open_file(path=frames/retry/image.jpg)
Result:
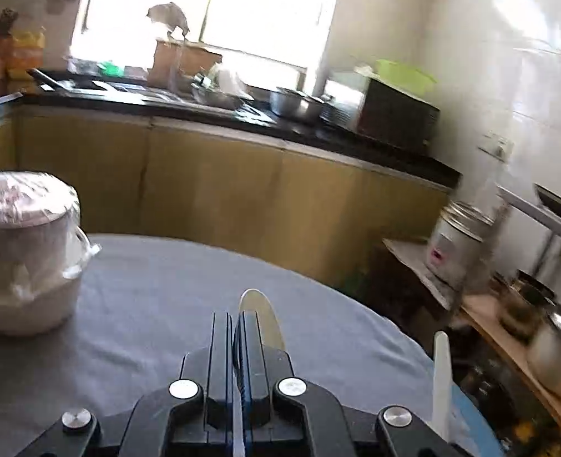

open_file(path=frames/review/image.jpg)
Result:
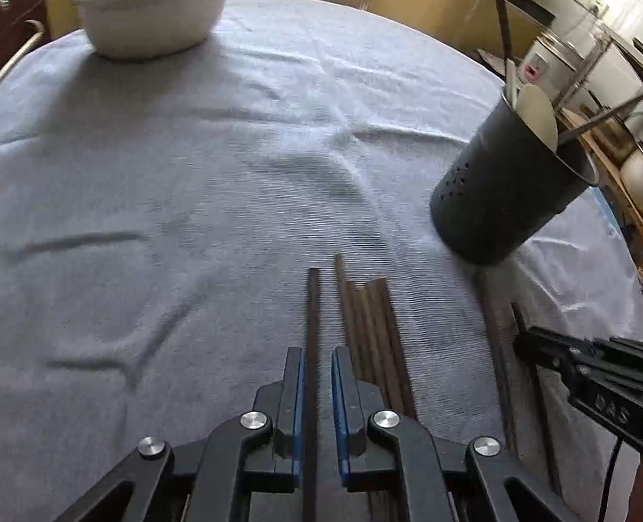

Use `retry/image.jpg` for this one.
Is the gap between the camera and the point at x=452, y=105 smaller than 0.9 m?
no
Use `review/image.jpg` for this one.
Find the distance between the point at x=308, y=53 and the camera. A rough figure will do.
Around 0.3 m.
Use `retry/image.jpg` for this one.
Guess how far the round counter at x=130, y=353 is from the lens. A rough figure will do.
It's 0.3 m away.
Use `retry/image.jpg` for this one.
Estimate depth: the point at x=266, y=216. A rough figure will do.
About 1.2 m from the camera.
